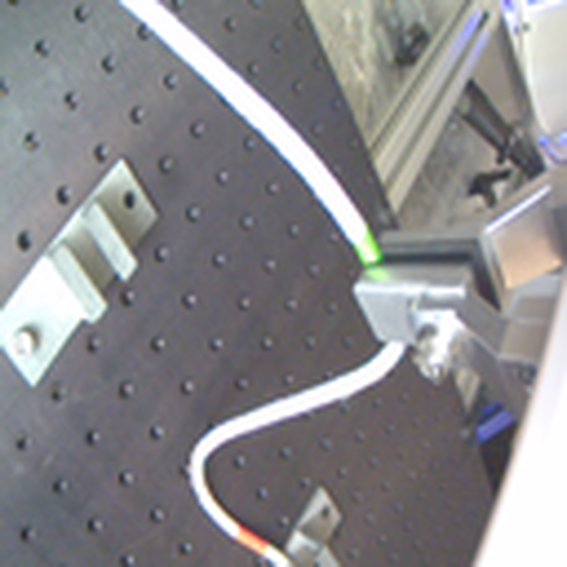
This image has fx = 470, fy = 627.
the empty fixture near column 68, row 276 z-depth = 18.1 cm
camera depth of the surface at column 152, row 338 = 23.4 cm
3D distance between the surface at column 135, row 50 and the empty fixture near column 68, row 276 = 10.0 cm
